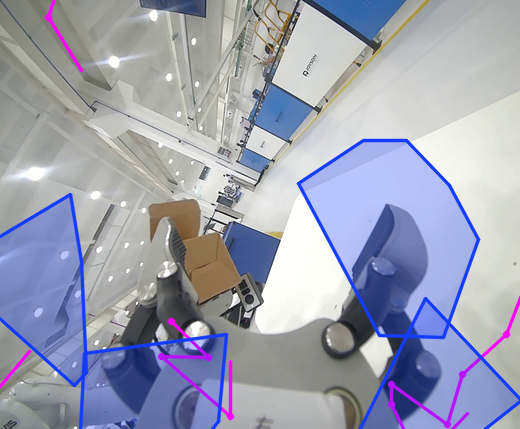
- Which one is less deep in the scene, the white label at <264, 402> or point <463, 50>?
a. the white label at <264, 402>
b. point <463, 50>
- a
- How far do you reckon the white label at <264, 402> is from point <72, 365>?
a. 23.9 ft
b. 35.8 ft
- a
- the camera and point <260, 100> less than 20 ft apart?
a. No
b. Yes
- b
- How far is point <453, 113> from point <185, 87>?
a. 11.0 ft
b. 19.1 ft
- b
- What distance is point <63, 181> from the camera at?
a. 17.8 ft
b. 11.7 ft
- b
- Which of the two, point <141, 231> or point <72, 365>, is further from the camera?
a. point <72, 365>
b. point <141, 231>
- b
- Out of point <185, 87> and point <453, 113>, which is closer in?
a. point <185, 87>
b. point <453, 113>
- b
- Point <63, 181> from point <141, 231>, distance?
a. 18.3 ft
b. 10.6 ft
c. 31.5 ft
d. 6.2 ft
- b
